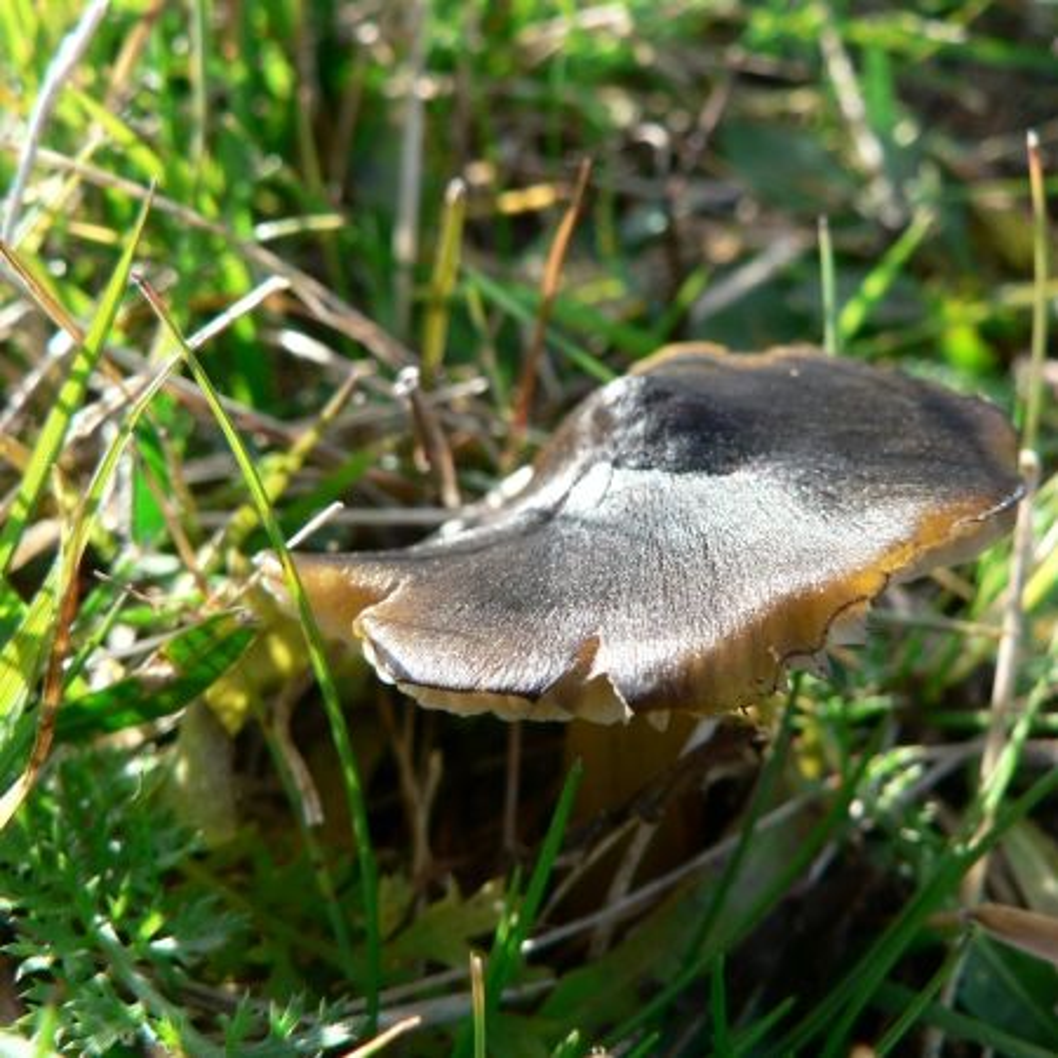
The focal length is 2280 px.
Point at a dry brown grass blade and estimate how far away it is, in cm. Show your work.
Location: (546, 311)
Edges: (509, 459), (586, 158)
Size in the image = √((586 − 509)² + (459 − 158)²) = 311 px
True size ≈ 2.5 cm
Depth = focal length × true size ÷ size in the image = 2280 × 2.5 ÷ 311 = 18.3 cm
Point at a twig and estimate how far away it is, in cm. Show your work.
Location: (1005, 661)
Edges: (972, 901), (1033, 454)
Size in the image = √((1033 − 972)² + (901 − 454)²) = 451 px
True size ≈ 3.3 cm
Depth = focal length × true size ÷ size in the image = 2280 × 3.3 ÷ 451 = 16.7 cm
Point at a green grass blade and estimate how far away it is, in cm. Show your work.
Location: (318, 671)
Edges: (142, 283), (375, 1023)
Size in the image = √((375 − 142)² + (1023 − 283)²) = 776 px
True size ≈ 4.9 cm
Depth = focal length × true size ÷ size in the image = 2280 × 4.9 ÷ 776 = 14.4 cm
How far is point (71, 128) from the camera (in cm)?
19.1
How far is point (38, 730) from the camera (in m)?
0.14
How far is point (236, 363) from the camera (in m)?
0.19
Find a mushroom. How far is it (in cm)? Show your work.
Location: (685, 541)
Edges: (332, 633), (1009, 429)
Size in the image = √((1009 − 332)² + (633 − 429)²) = 707 px
True size ≈ 4.6 cm
Depth = focal length × true size ÷ size in the image = 2280 × 4.6 ÷ 707 = 14.8 cm
